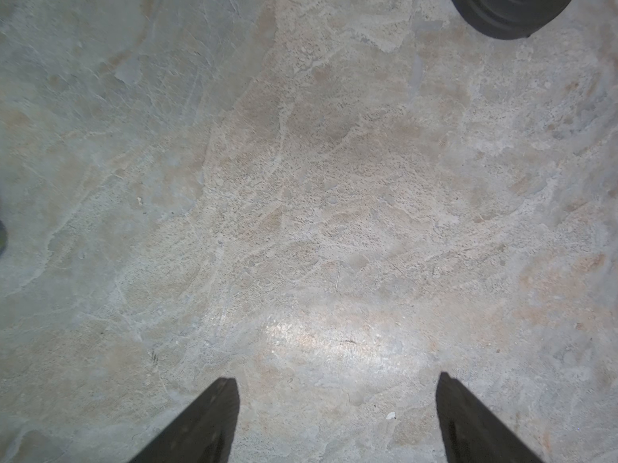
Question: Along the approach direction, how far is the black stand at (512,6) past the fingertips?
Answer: Approx. 17.1 centimetres.

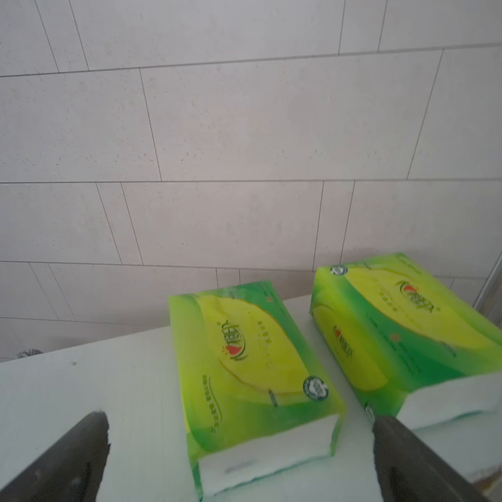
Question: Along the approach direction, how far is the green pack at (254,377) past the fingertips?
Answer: Approx. 7.4 centimetres.

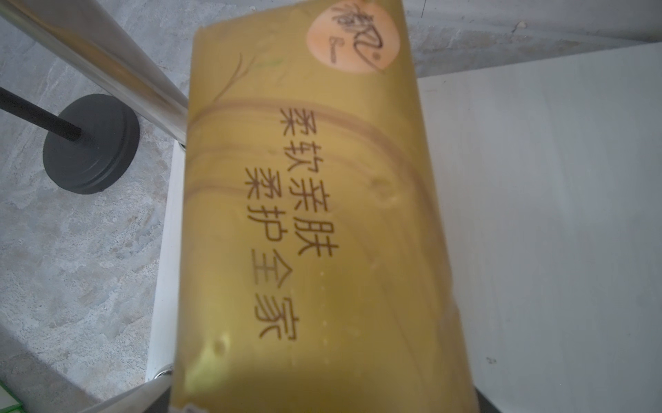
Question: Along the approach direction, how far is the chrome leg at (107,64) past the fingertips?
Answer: Approx. 6.8 centimetres.

